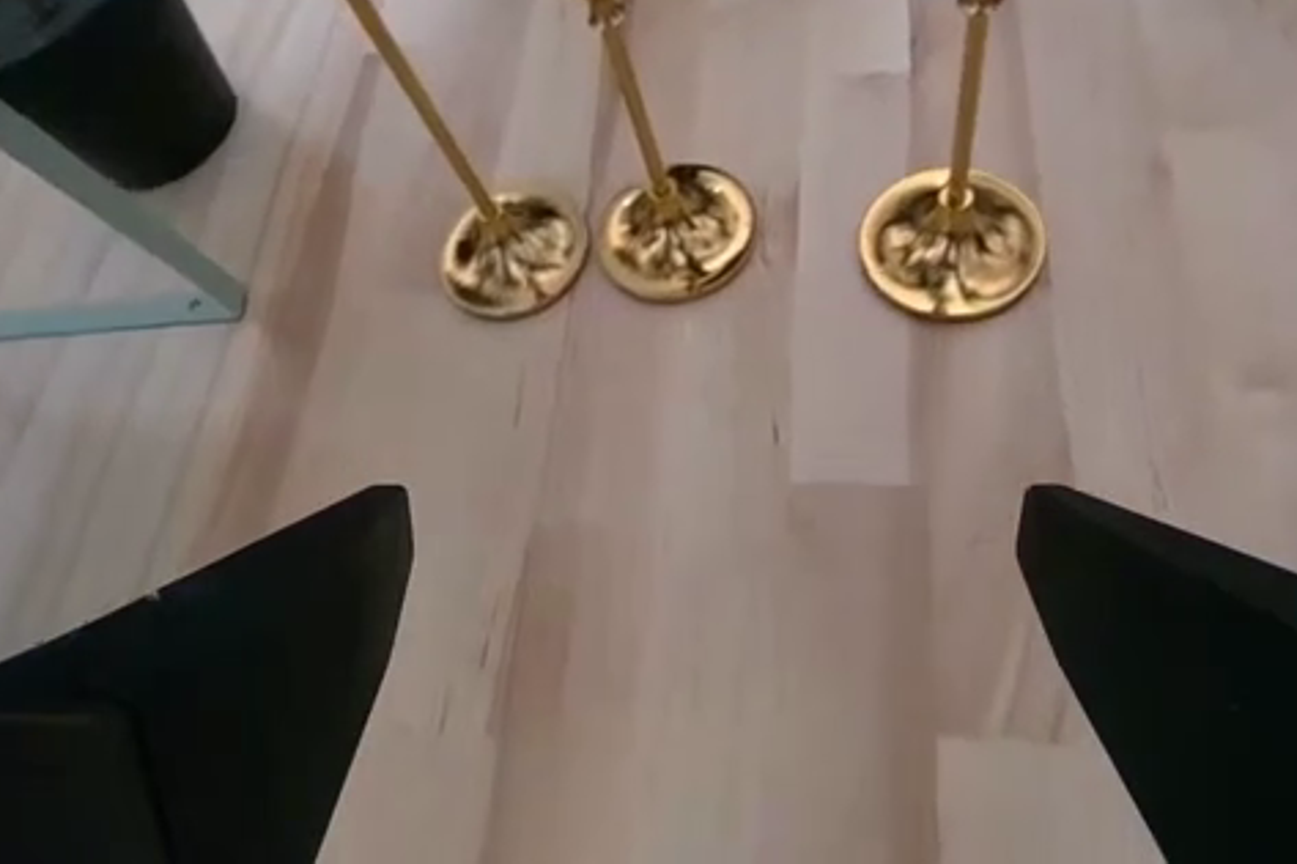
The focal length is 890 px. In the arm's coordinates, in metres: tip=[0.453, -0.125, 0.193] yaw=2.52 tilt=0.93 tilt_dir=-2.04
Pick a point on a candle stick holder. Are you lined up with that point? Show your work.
Candle stick holder: pixel (955, 223)
Going straight down, the gripper lands at: (803, 775)
Gap right in the image ≈ 0.073 m
Gap up in the image ≈ 0.178 m
Image right, in the arm's axes = (cos(yaw), sin(yaw)) = (cos(2.52), sin(2.52)) = (-0.813, 0.582)
Image up, in the arm's axes = (-sin(yaw), cos(yaw)) = (-0.582, -0.813)
Move = gap right × image right + gap up × image up = 0.073 × (-0.813, 0.582) + 0.178 × (-0.582, -0.813) = (-0.163, -0.102) m
New position = tip + move = (0.453, -0.125) + (-0.163, -0.102) = (0.290, -0.227) m
Length of the move = √((-0.163)² + (-0.102)²) = 0.192 m
Lined up (within 0.02 m)? 0.192 ≥ 0.02, so no
